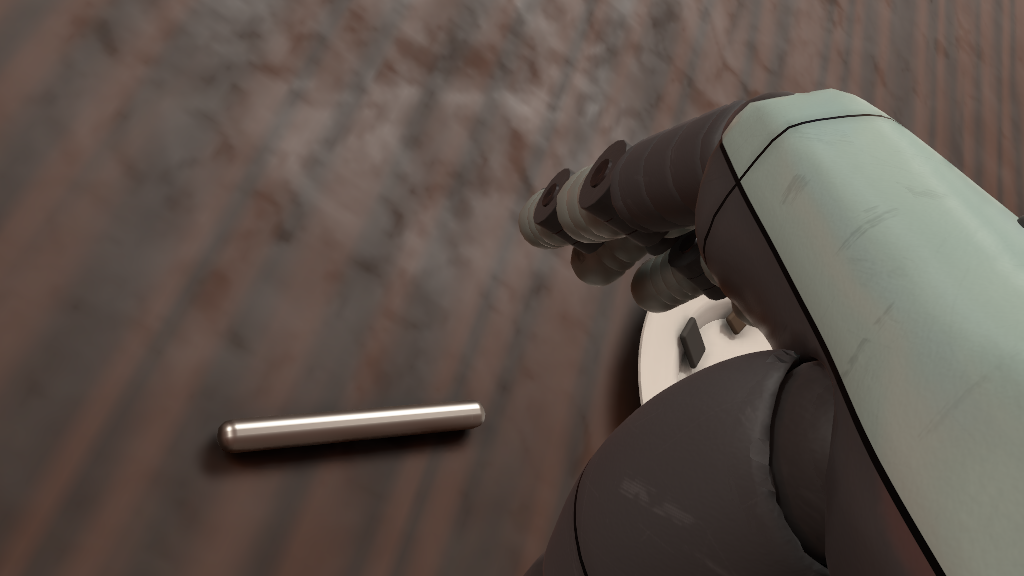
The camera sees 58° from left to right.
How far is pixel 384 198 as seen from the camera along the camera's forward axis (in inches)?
18.75

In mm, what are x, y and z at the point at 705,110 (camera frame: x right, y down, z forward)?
(135, -124, 650)

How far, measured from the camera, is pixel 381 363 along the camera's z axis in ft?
1.457

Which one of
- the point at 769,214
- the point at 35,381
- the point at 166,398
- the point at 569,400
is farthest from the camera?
the point at 569,400

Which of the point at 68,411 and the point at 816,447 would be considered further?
the point at 68,411

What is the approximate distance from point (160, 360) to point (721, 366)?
13.00 inches

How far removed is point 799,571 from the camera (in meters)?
0.096

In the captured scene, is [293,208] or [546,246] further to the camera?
[293,208]

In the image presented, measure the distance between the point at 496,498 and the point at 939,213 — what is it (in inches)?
14.75

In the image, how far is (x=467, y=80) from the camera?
0.535m

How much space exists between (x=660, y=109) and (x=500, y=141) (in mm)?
143

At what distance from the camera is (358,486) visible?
0.417 meters

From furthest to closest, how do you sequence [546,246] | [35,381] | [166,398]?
[166,398], [35,381], [546,246]

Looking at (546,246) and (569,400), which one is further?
(569,400)

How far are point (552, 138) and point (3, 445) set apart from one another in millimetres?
335

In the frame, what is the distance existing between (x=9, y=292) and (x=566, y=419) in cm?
27.0

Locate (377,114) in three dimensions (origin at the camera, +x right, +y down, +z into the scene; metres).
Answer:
(-0.071, -0.092, 0.491)

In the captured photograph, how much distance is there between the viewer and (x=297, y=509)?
0.399m

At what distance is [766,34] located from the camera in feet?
2.378

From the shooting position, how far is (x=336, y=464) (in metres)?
0.415

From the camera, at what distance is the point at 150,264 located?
398mm

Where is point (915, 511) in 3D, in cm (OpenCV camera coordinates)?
(3.4, 1.9, 7.7)
